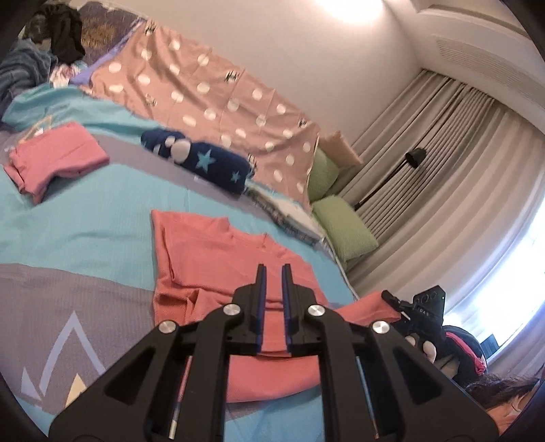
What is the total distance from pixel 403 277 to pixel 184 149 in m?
1.465

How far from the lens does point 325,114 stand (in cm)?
150.5

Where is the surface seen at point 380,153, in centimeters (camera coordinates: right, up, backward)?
(92.2, 52.7, -156.5)

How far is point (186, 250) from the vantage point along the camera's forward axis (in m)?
0.296

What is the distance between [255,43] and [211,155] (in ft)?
3.369

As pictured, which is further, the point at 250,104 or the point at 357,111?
the point at 357,111

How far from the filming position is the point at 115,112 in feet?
1.559

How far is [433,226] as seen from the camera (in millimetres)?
1137

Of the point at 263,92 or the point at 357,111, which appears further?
the point at 357,111

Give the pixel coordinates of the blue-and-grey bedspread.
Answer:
(85, 218)

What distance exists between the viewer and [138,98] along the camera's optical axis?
0.622 metres

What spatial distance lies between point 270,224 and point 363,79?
5.282 feet

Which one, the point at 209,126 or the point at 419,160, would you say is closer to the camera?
the point at 209,126

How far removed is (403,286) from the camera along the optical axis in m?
1.180

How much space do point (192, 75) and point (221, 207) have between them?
0.880 metres

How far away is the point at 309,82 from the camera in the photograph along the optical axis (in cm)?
128.1

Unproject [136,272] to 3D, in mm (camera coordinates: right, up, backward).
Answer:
(-171, -72, -215)

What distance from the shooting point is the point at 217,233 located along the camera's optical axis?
1.271 ft

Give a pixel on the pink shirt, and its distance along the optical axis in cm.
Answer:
[218,258], 33.8 cm
